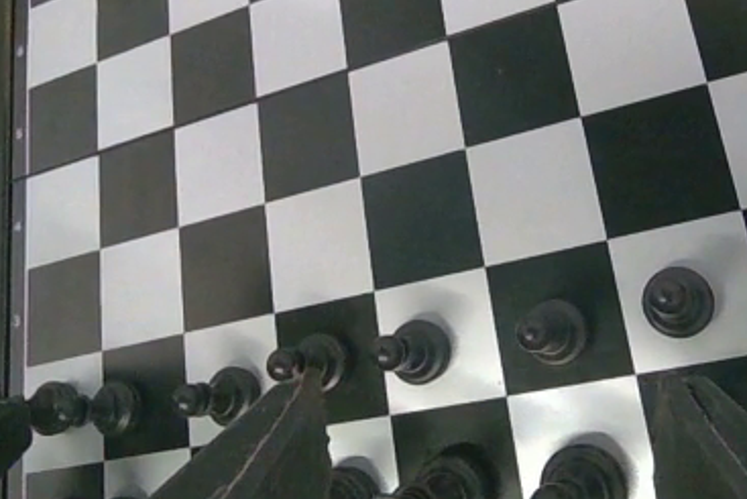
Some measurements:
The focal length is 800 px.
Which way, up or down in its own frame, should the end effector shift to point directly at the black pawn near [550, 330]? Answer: down
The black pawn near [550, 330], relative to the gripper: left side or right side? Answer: right
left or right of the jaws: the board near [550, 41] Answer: right
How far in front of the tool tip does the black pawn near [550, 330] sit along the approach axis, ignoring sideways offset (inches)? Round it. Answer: 3 in
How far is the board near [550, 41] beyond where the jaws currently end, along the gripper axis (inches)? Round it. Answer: 5 in
